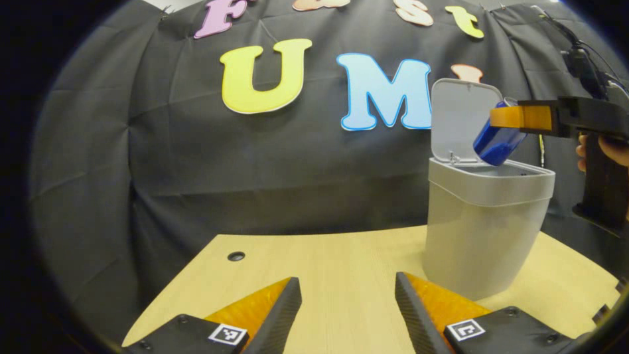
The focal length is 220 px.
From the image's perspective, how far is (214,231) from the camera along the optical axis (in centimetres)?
74.5

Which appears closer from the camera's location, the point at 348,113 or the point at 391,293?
the point at 391,293

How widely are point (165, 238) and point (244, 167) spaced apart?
1.862ft

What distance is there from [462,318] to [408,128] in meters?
0.716

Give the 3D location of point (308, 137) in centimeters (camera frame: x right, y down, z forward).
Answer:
(-2.2, -14.5, 68.3)

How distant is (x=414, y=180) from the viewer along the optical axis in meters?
0.690

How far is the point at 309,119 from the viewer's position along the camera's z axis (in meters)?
0.677

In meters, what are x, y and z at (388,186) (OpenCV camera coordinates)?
(0.254, 0.035, 0.697)

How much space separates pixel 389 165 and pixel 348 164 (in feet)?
0.460

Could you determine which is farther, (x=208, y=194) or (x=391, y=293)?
(x=208, y=194)

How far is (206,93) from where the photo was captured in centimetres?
66.8

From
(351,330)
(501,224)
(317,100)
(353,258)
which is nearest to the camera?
(501,224)

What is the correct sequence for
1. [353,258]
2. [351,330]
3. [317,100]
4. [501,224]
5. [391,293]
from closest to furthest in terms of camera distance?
[501,224], [351,330], [391,293], [353,258], [317,100]

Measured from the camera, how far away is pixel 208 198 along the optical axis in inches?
28.40

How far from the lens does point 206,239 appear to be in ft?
2.475

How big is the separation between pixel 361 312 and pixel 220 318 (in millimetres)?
332

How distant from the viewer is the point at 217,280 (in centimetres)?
42.9

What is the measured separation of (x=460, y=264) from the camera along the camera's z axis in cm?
26.3

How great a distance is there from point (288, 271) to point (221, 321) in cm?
43.6

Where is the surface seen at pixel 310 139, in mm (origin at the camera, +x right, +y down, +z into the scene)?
(-16, -140, 684)

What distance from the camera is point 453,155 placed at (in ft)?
1.287

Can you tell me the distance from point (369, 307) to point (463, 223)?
9.58 inches

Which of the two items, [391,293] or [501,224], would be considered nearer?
[501,224]
